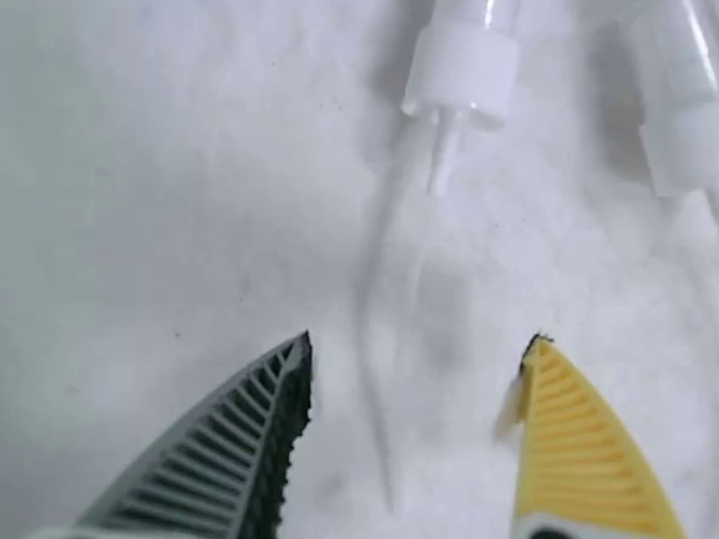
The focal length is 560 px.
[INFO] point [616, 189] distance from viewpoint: 13.5 cm.
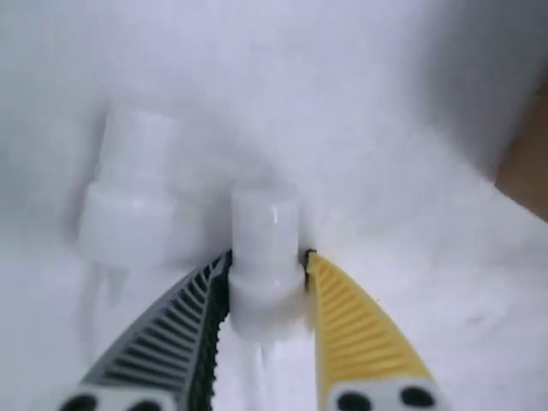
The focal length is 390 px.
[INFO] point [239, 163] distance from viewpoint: 10.8 cm.
